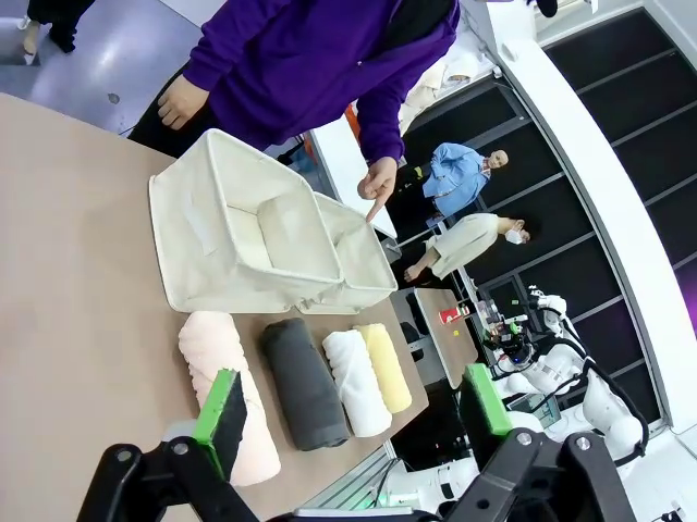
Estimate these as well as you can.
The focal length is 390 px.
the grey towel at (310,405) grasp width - 8.6 cm
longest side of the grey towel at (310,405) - 20.2 cm
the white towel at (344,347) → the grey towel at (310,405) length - 19.3 cm
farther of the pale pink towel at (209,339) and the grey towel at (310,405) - the grey towel
